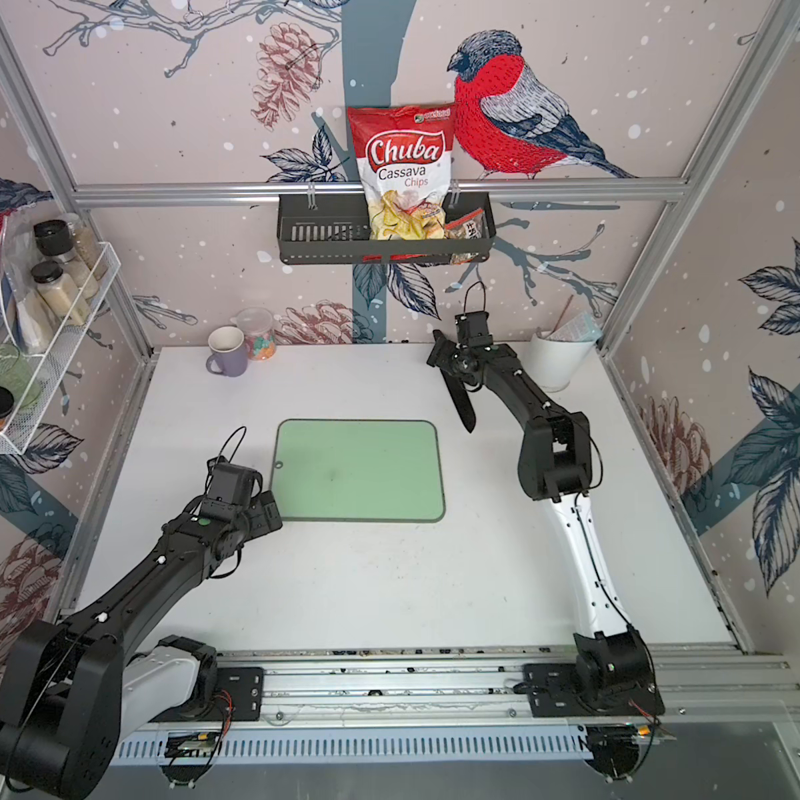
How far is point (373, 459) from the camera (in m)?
1.01
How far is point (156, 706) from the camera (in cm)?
56.1
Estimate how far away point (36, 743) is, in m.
0.40
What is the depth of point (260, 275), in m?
1.13
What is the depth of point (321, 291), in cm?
118.7
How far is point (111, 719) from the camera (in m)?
0.43
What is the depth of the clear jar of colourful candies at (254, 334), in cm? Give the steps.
Opposite edges: (254, 307), (254, 361)
Real size ≈ 13.0 cm
Size in pixels = 361 − 307 = 54 px
Focal length ≈ 480 px
Distance = focal length × real size ÷ size in pixels = 480 × 13.0 ÷ 54 = 115.6 cm
